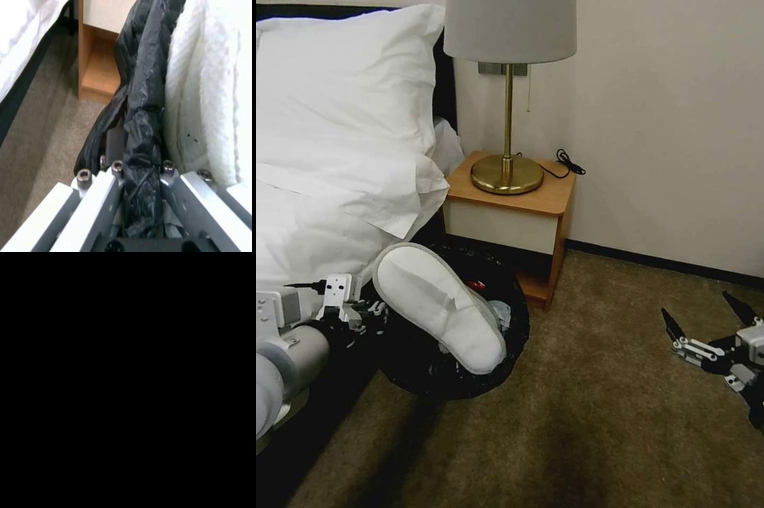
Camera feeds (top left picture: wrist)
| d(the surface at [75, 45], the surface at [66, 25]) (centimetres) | 12.8 |
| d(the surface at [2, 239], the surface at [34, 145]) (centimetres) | 23.4 |
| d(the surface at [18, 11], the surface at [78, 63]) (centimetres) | 63.5 |
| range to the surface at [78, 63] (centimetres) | 84.5 |
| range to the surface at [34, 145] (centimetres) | 59.4 |
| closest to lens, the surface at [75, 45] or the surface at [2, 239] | surface at [2, 239] |
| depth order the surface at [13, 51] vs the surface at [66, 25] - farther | surface at [66, 25] |
